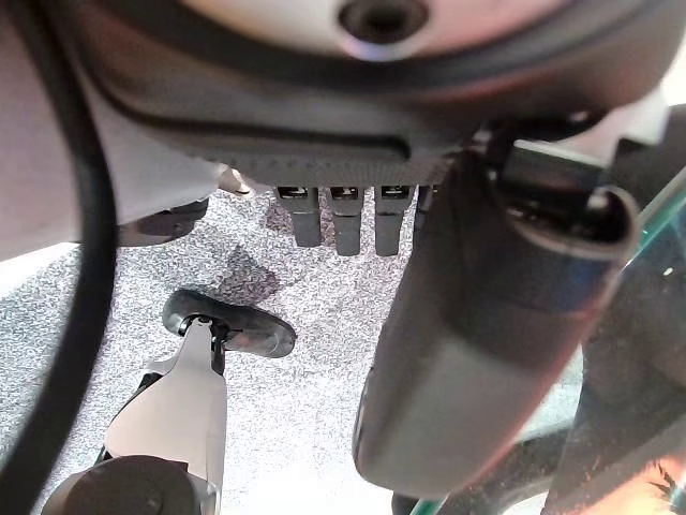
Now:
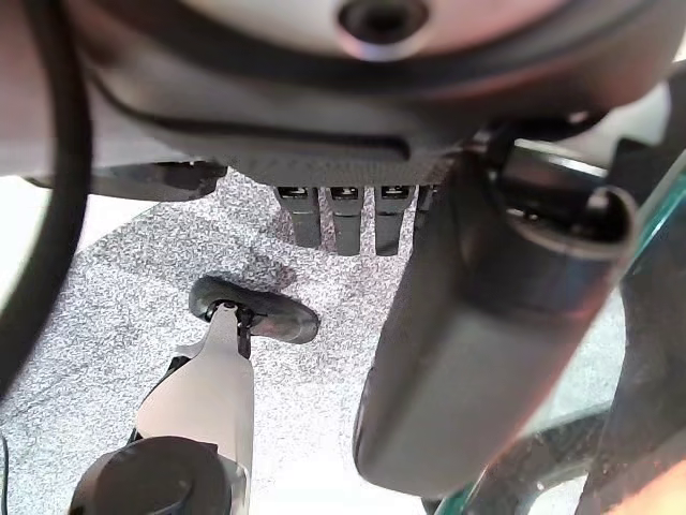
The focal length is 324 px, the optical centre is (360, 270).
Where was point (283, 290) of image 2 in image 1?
[260, 304]
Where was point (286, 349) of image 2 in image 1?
[262, 362]
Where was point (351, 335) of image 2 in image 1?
[327, 349]
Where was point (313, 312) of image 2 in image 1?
[290, 327]
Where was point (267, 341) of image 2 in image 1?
[242, 355]
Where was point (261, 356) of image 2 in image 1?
[236, 369]
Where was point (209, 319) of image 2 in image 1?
[183, 333]
